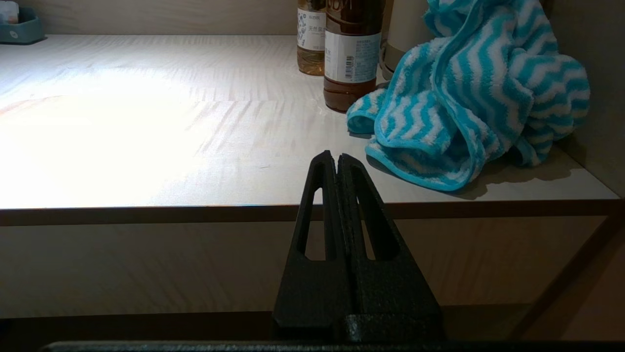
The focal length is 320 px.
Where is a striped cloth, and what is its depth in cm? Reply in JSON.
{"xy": [464, 93], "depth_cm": 26.5}
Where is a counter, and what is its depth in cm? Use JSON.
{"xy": [147, 147], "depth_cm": 33.2}
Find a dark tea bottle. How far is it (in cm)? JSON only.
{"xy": [353, 53], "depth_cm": 34.3}
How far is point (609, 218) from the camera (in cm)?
28.2
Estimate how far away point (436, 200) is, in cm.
26.8
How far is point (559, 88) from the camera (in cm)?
25.5
